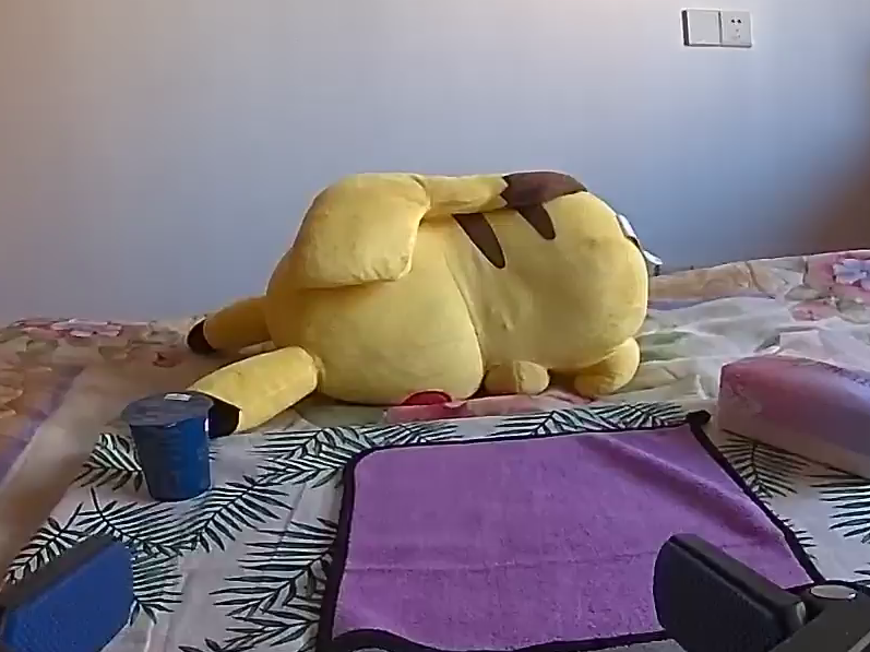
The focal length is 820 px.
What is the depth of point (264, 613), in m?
0.417
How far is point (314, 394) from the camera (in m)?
0.741
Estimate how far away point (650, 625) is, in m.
0.376
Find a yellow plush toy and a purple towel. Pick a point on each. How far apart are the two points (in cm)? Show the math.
Yellow plush toy: pixel (412, 284), depth ≈ 71.7 cm
Purple towel: pixel (490, 576), depth ≈ 43.2 cm
Difference in the image plane ≈ 18.6 cm
Depth difference = 71.7 − 43.2 = 28.5 cm
Straight-line distance = √(difference in the image plane² + depth difference²) = √(18.6² + 28.5²) = 34.0 cm
